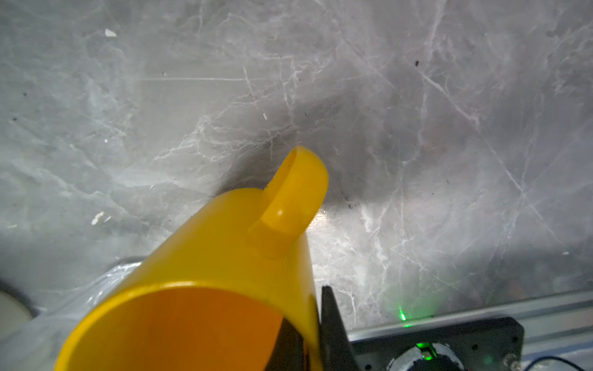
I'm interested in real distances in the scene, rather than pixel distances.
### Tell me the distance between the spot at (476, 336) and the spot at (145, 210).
Somewhere around 29.6 cm.

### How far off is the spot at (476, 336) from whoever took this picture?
Roughly 19.0 cm from the viewpoint.

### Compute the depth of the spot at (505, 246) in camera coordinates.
Roughly 18.4 cm from the viewpoint.

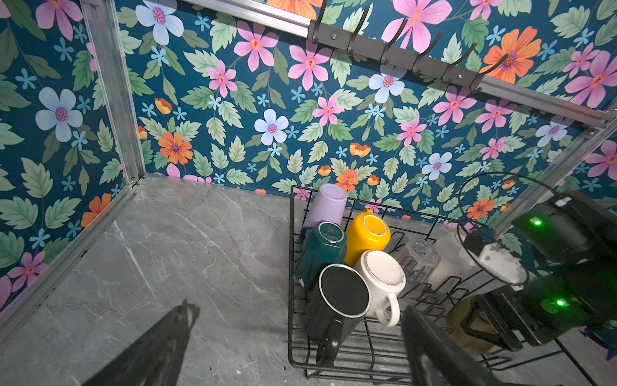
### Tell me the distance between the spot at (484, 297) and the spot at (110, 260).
Somewhere around 61.9 cm.

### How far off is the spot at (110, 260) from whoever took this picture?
Roughly 39.2 cm from the viewpoint.

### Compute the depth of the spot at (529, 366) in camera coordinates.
Roughly 42.5 cm from the viewpoint.

